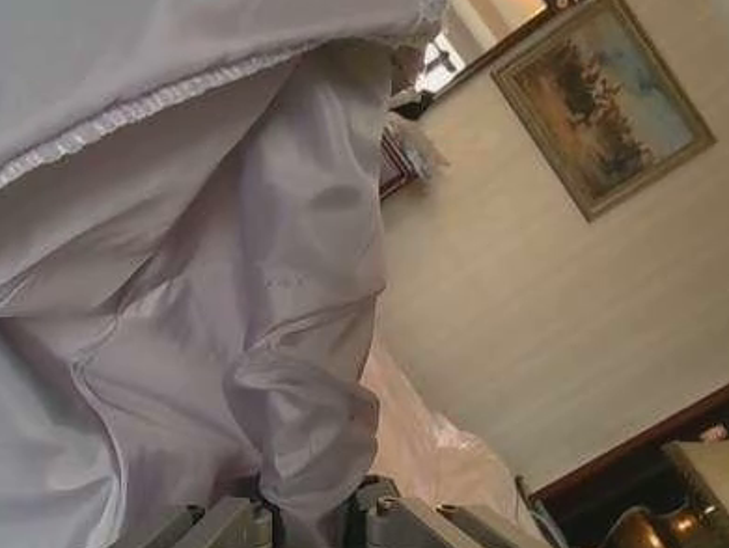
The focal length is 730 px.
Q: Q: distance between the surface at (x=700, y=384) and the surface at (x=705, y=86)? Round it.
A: About 135 centimeters.
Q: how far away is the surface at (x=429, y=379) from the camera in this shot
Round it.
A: 366 centimeters, roughly.
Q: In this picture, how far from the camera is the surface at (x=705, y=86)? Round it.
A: It's 345 centimeters away.
